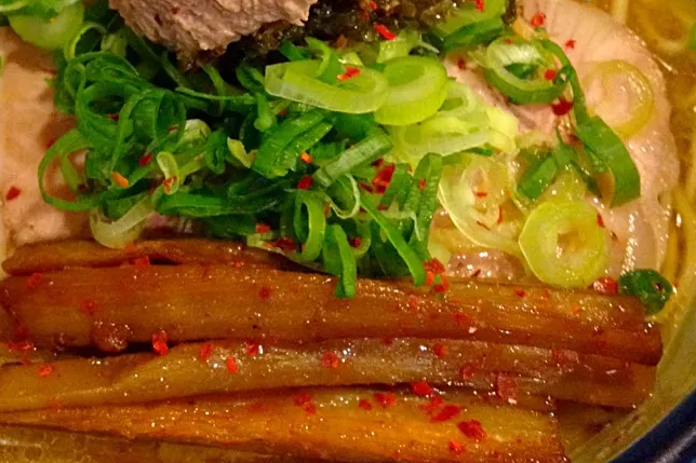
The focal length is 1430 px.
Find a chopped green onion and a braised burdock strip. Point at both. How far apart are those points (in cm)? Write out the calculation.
Chopped green onion: at (323, 91), depth: about 23.3 cm
Braised burdock strip: at (312, 309), depth: about 22.7 cm
Offset in the image plane: about 3.4 cm
Depth offset = 23.3 - 22.7 = 0.6 cm
Straight-line distance = sqrt(offset in the image plane^2 + depth offset^2) = sqrt(3.4^2 + 0.6^2) = 3.5 cm
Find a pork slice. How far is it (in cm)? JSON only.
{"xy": [644, 147], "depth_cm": 26.2}
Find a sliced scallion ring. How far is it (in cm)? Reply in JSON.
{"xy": [564, 243], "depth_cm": 24.6}
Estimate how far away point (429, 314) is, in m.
0.227
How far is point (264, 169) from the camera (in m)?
0.229
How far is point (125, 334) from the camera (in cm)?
22.8
